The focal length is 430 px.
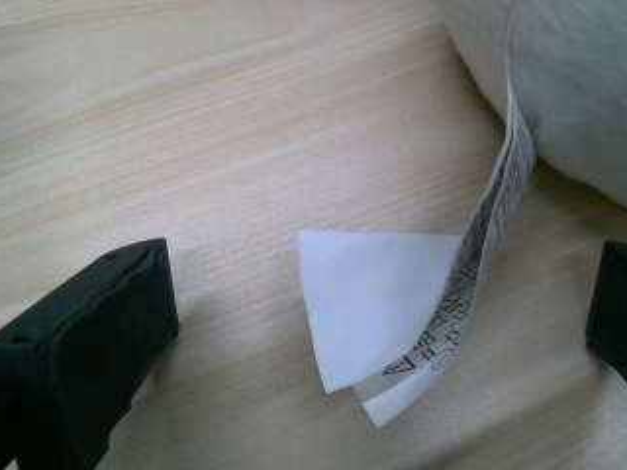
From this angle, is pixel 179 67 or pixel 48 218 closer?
pixel 48 218

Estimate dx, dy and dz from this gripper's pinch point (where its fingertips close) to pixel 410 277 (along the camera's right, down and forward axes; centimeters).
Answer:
(0.5, 0.2, -1.3)

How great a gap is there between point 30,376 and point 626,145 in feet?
0.326

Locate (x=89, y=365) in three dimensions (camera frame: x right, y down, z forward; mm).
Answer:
(-33, 19, 65)

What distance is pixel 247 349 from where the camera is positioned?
0.095 meters

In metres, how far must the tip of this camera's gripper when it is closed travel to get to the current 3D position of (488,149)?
0.044

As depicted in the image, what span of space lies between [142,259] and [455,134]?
0.087 m

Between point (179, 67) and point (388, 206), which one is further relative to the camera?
point (179, 67)

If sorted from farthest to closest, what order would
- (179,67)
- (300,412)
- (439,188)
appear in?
(179,67) → (439,188) → (300,412)

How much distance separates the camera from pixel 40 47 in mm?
144

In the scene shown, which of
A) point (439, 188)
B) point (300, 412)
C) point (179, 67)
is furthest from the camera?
point (179, 67)

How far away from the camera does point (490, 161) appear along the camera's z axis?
113mm

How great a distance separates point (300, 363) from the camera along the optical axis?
0.093 m

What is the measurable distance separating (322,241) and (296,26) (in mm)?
80

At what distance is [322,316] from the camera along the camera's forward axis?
9.7cm

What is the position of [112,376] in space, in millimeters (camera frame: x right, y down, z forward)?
(-32, 23, 70)

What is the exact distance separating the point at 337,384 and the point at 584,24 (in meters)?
0.081

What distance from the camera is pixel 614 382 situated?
86 mm

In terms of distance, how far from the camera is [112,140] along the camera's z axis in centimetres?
12.4

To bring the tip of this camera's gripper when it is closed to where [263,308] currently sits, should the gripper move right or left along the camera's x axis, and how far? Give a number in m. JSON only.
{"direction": "left", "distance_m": 0.029}

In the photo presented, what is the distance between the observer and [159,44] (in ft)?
0.465

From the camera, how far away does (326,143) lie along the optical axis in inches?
4.68

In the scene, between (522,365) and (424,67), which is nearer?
(522,365)

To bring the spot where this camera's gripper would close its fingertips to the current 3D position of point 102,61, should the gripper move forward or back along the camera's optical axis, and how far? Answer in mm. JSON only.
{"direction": "forward", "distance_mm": 27}

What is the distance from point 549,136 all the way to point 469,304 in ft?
0.130

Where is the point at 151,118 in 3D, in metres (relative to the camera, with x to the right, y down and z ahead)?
(-0.047, -0.034, 0.127)

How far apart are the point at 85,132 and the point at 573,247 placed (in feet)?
0.446
